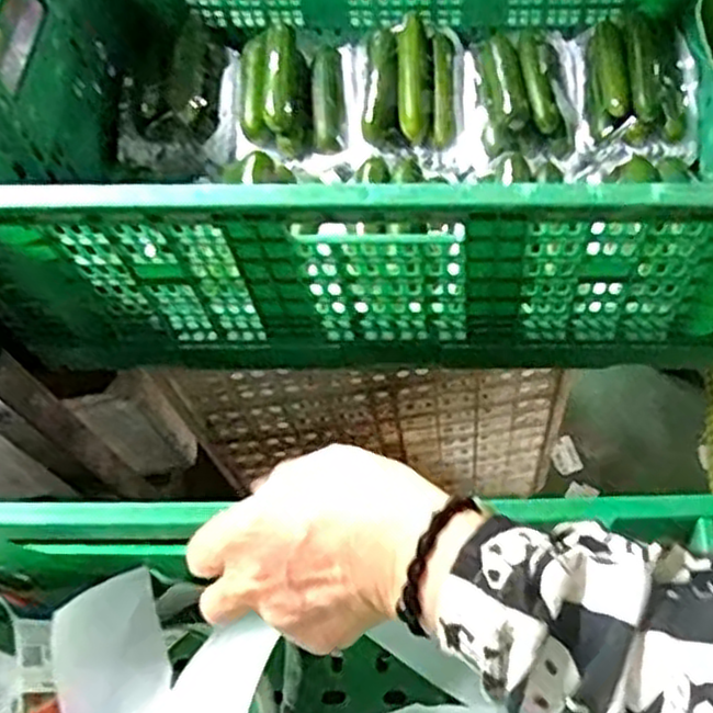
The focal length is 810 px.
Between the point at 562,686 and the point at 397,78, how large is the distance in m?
0.601

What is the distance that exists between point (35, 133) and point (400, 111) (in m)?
0.309

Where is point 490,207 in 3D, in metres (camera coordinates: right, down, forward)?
(0.084, -0.092, 0.493)

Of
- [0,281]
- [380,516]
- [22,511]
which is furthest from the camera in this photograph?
[0,281]

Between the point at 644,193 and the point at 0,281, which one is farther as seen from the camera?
the point at 0,281

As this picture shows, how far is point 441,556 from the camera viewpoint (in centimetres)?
32.4

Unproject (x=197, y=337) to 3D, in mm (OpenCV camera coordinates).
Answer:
(-126, -16, 677)

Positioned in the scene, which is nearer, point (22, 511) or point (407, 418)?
point (22, 511)

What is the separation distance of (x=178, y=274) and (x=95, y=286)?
68 millimetres

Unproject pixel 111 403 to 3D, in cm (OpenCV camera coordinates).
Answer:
(-24.7, 4.8, 86.8)

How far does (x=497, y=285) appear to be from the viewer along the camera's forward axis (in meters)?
0.588

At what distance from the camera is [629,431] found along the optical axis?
120.1 centimetres

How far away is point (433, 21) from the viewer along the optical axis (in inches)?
31.92

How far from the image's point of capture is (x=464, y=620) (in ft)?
1.022

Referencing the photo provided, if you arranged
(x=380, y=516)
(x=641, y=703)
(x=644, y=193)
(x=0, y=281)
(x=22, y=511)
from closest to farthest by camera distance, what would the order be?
(x=641, y=703)
(x=380, y=516)
(x=22, y=511)
(x=644, y=193)
(x=0, y=281)

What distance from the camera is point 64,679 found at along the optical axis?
1.564 ft

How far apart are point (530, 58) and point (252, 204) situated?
1.224 feet

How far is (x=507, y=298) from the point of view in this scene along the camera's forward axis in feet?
1.973

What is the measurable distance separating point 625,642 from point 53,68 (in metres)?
0.651

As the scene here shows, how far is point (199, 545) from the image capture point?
39.0cm

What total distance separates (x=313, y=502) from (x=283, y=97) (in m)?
0.501

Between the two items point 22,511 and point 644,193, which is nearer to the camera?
point 22,511

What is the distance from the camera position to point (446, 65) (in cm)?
76.8
